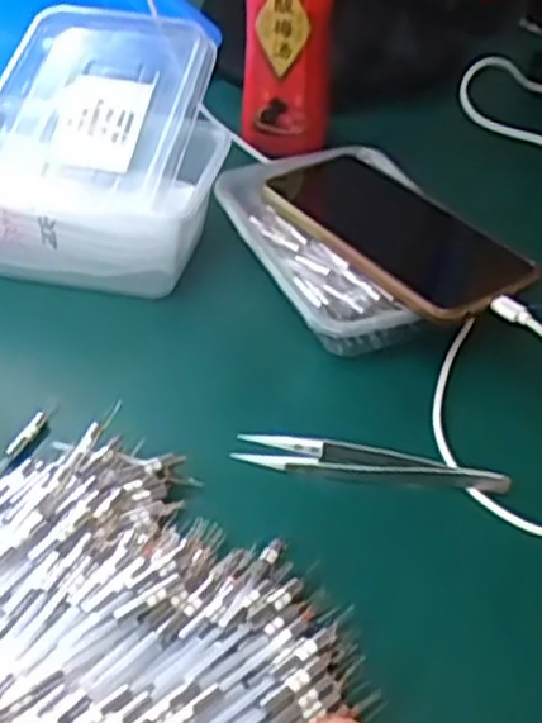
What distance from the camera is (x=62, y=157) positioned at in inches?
21.97

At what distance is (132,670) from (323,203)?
18.07 inches

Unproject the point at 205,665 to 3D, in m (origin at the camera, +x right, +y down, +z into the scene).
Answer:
(-0.023, 0.109, 0.333)

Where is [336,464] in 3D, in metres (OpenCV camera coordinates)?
(0.031, 0.048, 0.430)

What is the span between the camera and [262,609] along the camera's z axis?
13.81 inches

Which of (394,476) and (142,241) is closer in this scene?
(394,476)

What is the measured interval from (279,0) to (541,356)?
0.994 ft

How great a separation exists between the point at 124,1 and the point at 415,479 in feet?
2.107

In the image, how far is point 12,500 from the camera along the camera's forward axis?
39.2 centimetres

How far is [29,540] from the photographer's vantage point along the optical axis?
1.203ft

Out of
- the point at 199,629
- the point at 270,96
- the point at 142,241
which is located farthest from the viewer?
the point at 270,96

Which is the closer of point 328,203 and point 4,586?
point 4,586

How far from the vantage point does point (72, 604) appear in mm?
345

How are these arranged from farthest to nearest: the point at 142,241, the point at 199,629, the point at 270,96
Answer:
the point at 270,96
the point at 142,241
the point at 199,629

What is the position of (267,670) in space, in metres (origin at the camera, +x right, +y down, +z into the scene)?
(-0.001, 0.111, 0.333)

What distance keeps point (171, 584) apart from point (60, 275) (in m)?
0.249

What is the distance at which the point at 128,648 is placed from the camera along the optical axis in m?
0.333

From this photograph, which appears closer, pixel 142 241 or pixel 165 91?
pixel 142 241

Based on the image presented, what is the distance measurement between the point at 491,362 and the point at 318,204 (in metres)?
0.277

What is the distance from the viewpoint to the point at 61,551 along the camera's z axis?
14.28 inches

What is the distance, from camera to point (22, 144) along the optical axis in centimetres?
56.9

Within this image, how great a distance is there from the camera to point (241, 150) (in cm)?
64.3

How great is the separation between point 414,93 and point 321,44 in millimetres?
161
